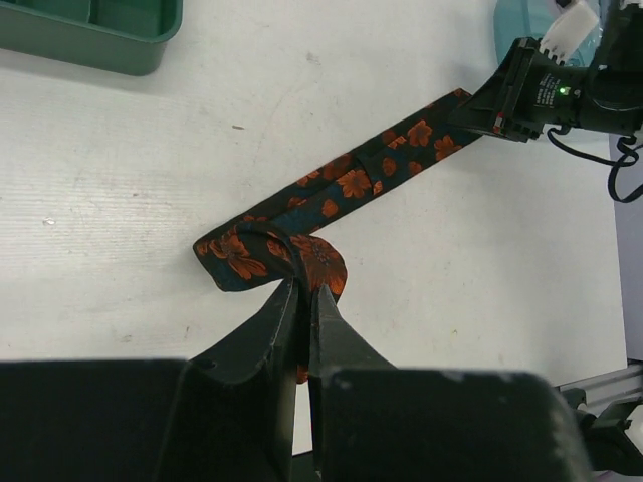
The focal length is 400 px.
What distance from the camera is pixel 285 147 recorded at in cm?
43.4

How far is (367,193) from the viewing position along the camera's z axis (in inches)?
18.38

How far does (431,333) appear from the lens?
0.509 metres

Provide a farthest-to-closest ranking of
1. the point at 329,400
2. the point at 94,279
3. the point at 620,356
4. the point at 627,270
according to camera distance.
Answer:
1. the point at 627,270
2. the point at 620,356
3. the point at 94,279
4. the point at 329,400

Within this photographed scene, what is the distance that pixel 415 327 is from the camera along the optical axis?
1.635 feet

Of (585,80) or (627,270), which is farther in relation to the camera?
(627,270)

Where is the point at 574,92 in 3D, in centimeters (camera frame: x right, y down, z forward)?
(24.4, -14.6, 37.4)

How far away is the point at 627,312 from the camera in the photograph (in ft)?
2.463

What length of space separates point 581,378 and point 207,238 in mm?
646

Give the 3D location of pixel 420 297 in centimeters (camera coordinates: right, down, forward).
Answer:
(12.9, 6.7, 50.5)

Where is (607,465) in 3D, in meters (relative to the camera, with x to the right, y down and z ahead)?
(0.352, 0.269, 0.478)

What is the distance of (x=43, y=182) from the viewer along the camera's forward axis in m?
0.330

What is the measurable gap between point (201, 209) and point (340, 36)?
27.4 cm

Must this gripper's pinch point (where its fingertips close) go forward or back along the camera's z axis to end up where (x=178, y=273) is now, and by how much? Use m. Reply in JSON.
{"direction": "forward", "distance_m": 0.226}

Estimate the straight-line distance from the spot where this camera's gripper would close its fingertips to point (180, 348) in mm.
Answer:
267

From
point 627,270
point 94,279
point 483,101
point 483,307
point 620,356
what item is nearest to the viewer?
point 94,279

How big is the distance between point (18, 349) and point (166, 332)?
11.3 cm

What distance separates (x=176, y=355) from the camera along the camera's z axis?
1.209 feet

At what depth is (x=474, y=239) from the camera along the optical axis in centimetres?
55.6

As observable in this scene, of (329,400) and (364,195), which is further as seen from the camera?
(364,195)

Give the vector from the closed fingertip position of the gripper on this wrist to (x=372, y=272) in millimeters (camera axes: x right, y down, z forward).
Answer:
(68, 15, 325)

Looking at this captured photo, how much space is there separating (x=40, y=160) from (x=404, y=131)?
1.287ft

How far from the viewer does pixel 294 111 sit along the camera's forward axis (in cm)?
44.2

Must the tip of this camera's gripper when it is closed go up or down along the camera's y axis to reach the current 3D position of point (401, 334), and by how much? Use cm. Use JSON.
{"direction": "down", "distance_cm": 9.3}

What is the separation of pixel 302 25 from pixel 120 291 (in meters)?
0.351

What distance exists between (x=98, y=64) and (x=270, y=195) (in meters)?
0.195

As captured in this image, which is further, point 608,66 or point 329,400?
point 608,66
